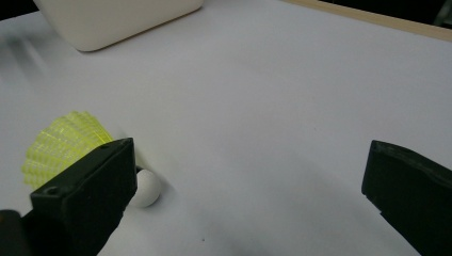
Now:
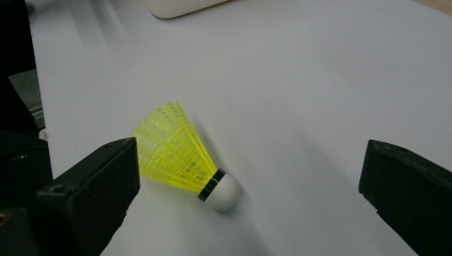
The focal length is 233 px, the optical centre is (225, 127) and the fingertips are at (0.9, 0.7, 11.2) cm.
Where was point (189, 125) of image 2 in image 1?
[100, 130]
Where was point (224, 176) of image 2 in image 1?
[140, 171]
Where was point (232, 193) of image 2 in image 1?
[152, 186]
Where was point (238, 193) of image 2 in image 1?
[159, 186]
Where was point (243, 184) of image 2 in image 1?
[167, 178]
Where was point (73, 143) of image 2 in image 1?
out of view
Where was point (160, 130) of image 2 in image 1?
[65, 137]
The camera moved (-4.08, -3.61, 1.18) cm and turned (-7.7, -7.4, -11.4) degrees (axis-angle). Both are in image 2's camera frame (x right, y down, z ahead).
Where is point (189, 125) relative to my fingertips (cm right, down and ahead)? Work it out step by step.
Same point in image 1: (100, 130)
Lens distortion: small
With the camera's turn undone = (100, 130) rotated by (7.7, 7.4, 11.4) degrees = (140, 79)
Disparity in x = 140 - 189 = -49 px
Pixels from centre = 140 - 225 = -85 px
Depth = (focal length * move right - pixels from centre * move ahead) / disparity = (233 * (-4.08) - (-85) * 1.18) / (-49) = (-950.64 - (-100.3)) / (-49) = -850.34 / (-49) = 17.4 cm
Right of the camera = (x - centre x) * depth / focal length = (189 - 225) * 17.4 / 233 = -2.7 cm
Down from the camera = (y - centre y) * depth / focal length = (125 - 127) * 17.4 / 233 = -0.1 cm
From the fingertips = (right, down, depth) - fingertips = (-2.7, -0.1, 17.4) - (0.9, 0.7, 11.2) = (-3.6, -0.8, 6.2) cm
Between the fingers? no
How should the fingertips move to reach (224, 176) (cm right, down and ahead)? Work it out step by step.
Same point in image 1: (140, 171)
Lens distortion: small
With the camera's turn undone = (140, 171) rotated by (7.7, 7.4, 11.4) degrees = (170, 124)
Disparity in x = 170 - 224 = -54 px
Pixels from centre = 170 - 225 = -55 px
Depth = (focal length * move right - pixels from centre * move ahead) / disparity = (233 * (-4.08) - (-55) * 1.18) / (-54) = (-950.64 - (-64.9)) / (-54) = -885.74 / (-54) = 16.4 cm
Right of the camera = (x - centre x) * depth / focal length = (224 - 225) * 16.4 / 233 = -0.1 cm
Down from the camera = (y - centre y) * depth / focal length = (176 - 127) * 16.4 / 233 = 3.4 cm
From the fingertips = (right, down, depth) - fingertips = (-0.1, 3.4, 16.4) - (0.9, 0.7, 11.2) = (-1.0, 2.7, 5.2) cm
Between the fingers? no
